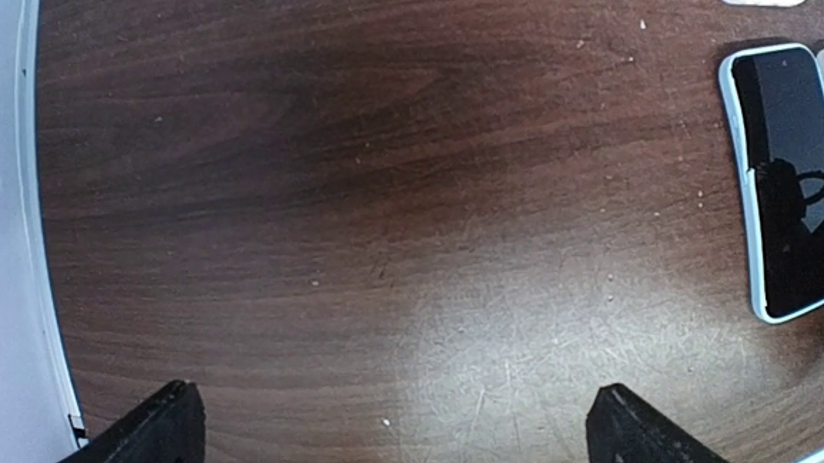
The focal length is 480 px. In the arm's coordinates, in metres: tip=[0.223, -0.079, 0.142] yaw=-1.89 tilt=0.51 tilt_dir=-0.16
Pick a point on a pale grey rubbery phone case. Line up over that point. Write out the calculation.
Pale grey rubbery phone case: at (726, 80)
Spot straight below the gripper: (419, 302)
Offset right in the image: about 0.163 m
Offset up in the image: about 0.111 m
Image right, in the arm's axes = (cos(yaw), sin(yaw)) = (cos(-1.89), sin(-1.89)) = (-0.314, -0.949)
Image up, in the arm's axes = (-sin(yaw), cos(yaw)) = (0.949, -0.314)
Move = offset right * image right + offset up * image up = 0.163 * (-0.314, -0.949) + 0.111 * (0.949, -0.314) = (0.054, -0.190) m
Goal = tip + move = (0.223, -0.079) + (0.054, -0.190) = (0.277, -0.269) m
Distance to move = sqrt(0.054^2 + (-0.190)^2) = 0.198 m
Lined up already (within 0.02 m)? 0.198 >= 0.02, so no
